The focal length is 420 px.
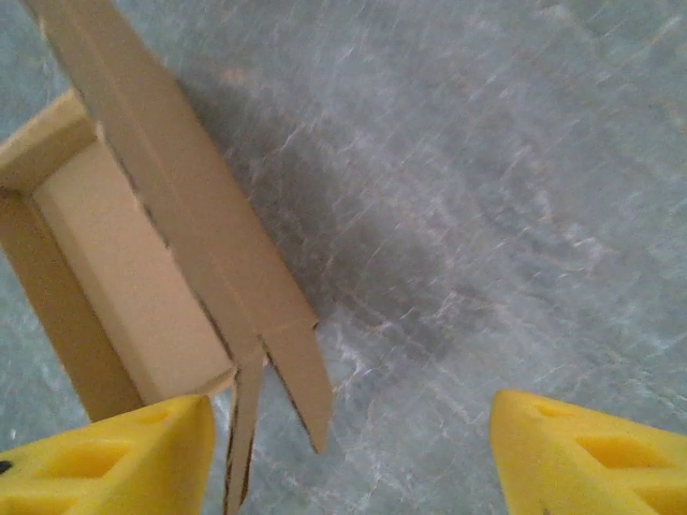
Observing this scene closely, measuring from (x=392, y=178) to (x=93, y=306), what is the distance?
0.229m

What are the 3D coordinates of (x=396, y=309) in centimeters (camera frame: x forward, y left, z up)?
(26.4, -3.1, -3.5)

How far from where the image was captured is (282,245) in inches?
10.89

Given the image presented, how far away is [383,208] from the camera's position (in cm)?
26.6

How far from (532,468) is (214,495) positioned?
27.3 centimetres

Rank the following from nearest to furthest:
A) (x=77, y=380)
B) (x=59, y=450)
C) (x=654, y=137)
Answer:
(x=59, y=450) < (x=654, y=137) < (x=77, y=380)

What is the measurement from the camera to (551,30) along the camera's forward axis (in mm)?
250

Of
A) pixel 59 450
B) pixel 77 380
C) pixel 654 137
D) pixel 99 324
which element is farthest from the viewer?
pixel 99 324

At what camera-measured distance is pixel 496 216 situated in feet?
0.834

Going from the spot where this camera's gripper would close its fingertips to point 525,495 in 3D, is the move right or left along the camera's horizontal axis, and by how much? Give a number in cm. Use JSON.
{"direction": "right", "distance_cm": 3.3}

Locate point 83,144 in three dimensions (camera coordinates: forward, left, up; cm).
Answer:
(29.7, 18.9, 7.9)

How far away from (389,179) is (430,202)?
1.18 inches

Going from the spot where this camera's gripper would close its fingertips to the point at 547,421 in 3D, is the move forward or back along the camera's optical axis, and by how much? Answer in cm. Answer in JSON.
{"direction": "back", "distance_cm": 1.9}

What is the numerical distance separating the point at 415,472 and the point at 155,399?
18.2cm

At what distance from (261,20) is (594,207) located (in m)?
0.244

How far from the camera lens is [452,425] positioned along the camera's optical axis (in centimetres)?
25.7

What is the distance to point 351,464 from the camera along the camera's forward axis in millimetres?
268

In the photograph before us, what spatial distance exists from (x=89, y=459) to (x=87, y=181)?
0.284 metres

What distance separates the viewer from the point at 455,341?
257mm

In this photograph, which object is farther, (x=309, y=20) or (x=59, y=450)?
(x=309, y=20)

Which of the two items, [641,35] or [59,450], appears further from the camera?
[641,35]

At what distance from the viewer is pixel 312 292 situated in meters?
0.273

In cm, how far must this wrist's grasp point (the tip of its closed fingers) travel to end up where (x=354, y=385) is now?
18.1

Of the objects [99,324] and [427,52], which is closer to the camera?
[427,52]

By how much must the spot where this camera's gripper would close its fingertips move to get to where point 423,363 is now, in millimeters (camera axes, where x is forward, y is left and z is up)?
(167, -47, -33)

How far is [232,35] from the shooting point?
0.935 ft

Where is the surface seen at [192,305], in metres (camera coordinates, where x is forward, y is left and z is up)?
(0.285, 0.106, -0.035)
